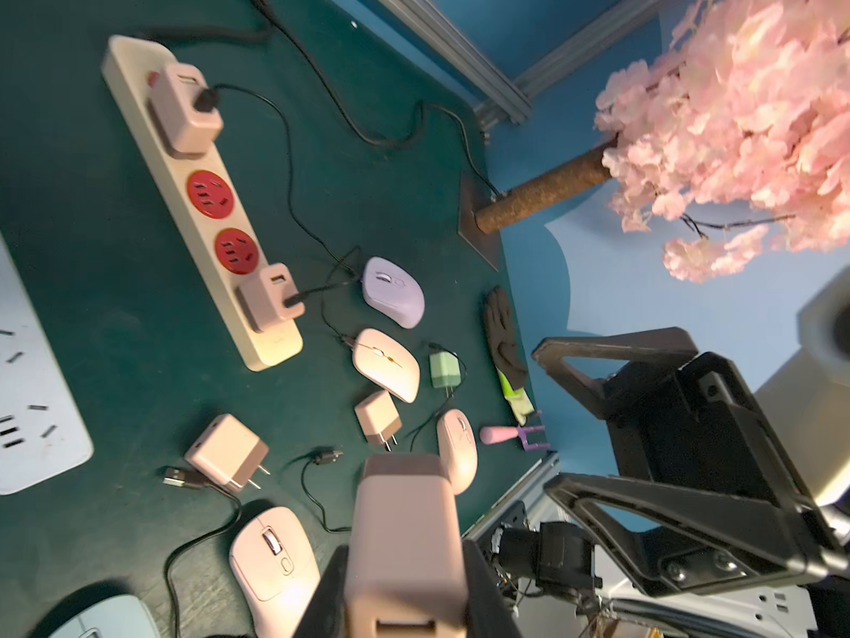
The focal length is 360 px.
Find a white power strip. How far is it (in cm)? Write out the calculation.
Position in the image: (135, 58)
Edge pixels: (170, 211), (231, 183)
Size in the image = sqrt((231 - 170)**2 + (211 - 183)**2) = 67 px
True size ~ 5.1 cm
Depth = focal length * true size / size in the image = 360 * 5.1 / 67 = 27.4 cm
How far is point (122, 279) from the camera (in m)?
0.257
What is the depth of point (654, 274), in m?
0.645
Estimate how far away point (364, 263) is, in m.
0.440
